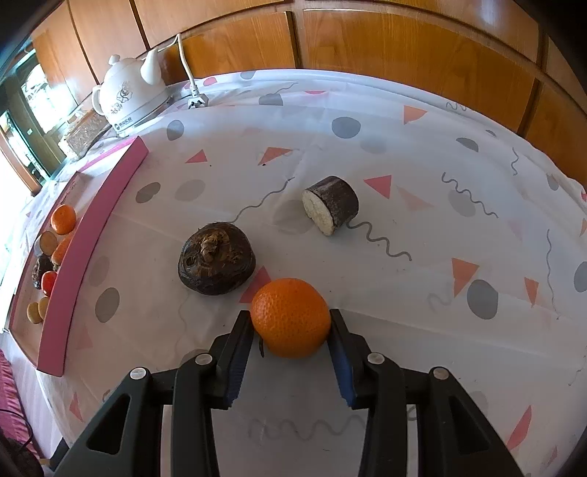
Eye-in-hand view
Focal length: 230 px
Operator: Width across the orange, please. Answer in inches.
Robot: 1.4
Operator: Who is nearer to the camera, the orange or the dark round root?
Robot: orange
Operator: Please give distance of the orange @ (292, 301) from the dark round root @ (217, 264). Answer in inches.
Robot: 2.0
